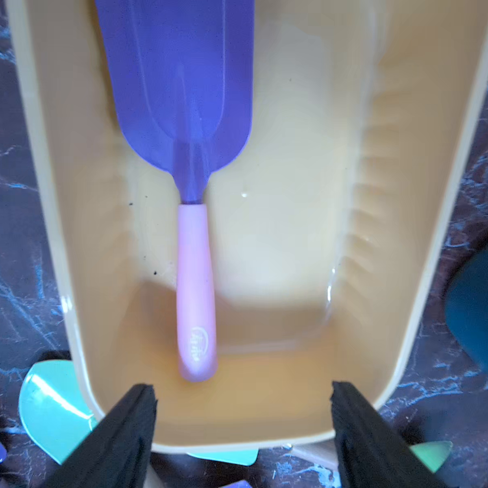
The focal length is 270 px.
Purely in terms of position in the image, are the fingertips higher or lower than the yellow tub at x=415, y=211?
lower

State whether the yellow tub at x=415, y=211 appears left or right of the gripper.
right

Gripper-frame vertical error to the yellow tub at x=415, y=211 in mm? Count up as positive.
+40

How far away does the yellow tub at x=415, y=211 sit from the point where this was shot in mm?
134

